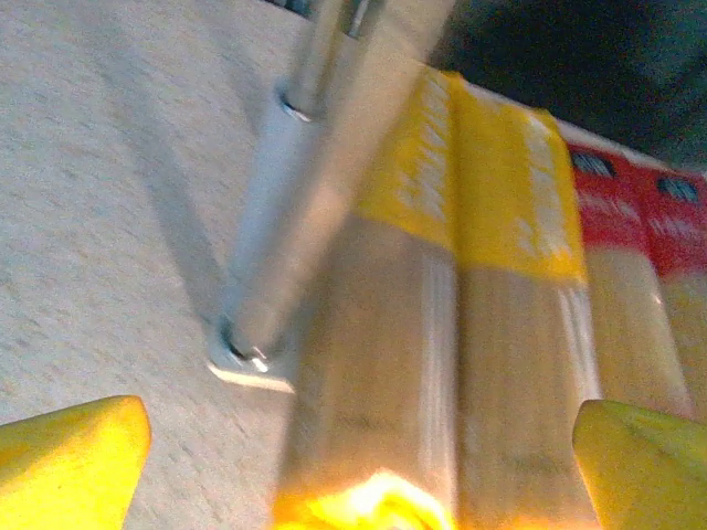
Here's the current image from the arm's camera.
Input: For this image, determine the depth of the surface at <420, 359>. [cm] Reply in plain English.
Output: Looking through the camera, the surface at <420, 359> is about 19.7 cm away.
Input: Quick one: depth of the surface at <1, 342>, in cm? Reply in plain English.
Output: The camera is separated from the surface at <1, 342> by 22.3 cm.
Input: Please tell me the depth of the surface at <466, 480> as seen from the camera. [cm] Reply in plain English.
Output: From the viewpoint of this photo, the surface at <466, 480> is 19.0 cm away.
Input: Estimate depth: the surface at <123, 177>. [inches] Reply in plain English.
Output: The camera is separated from the surface at <123, 177> by 11.2 in.
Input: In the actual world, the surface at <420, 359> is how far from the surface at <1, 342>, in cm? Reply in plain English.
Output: As the crow flies, the surface at <420, 359> to the surface at <1, 342> is 21.7 cm.
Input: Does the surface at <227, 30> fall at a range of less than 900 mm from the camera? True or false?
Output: True.
